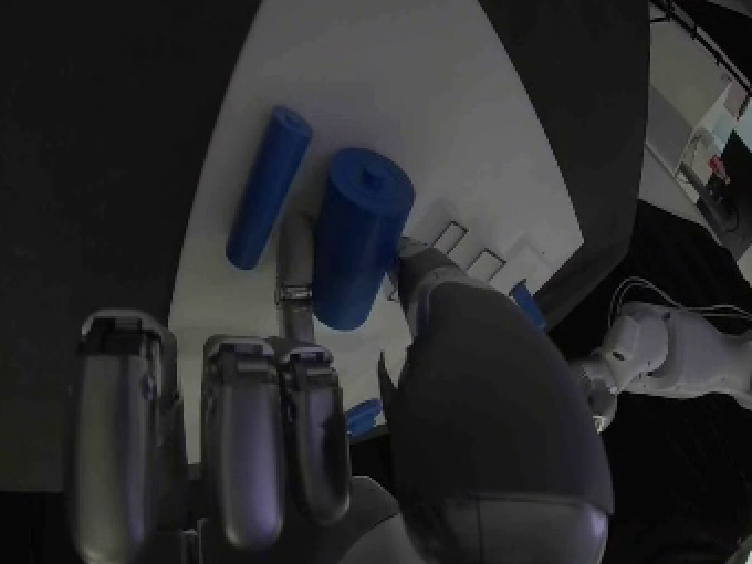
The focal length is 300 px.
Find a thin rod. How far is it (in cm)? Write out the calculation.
Location: (268, 184)
Endpoints: (234, 265), (296, 113)
Apparent span = sqrt((296 - 234)^2 + (265 - 113)^2) = 164 px
True span ≈ 4.9 cm
Distance = focal length * true span / apparent span = 300 * 4.9 / 164 = 9.0 cm
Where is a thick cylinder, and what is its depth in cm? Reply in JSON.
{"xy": [357, 235], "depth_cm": 9.8}
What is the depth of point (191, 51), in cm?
6.8
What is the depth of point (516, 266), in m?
0.24
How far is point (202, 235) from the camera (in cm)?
10.7
